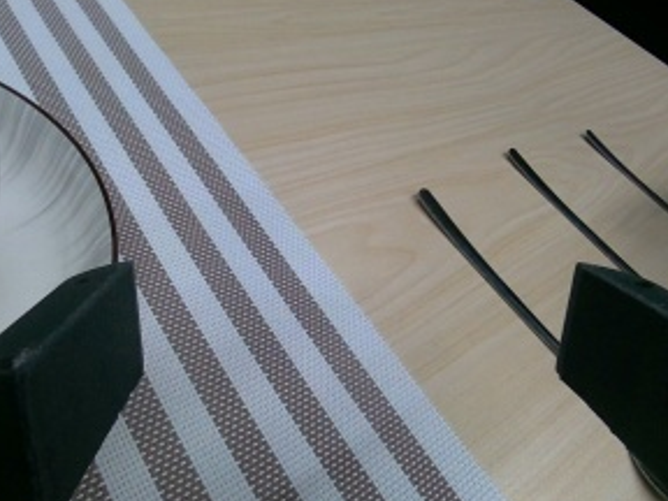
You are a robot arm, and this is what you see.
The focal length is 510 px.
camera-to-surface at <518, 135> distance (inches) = 13.1
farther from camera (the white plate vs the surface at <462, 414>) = surface at <462, 414>
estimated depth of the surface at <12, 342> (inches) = 2.4
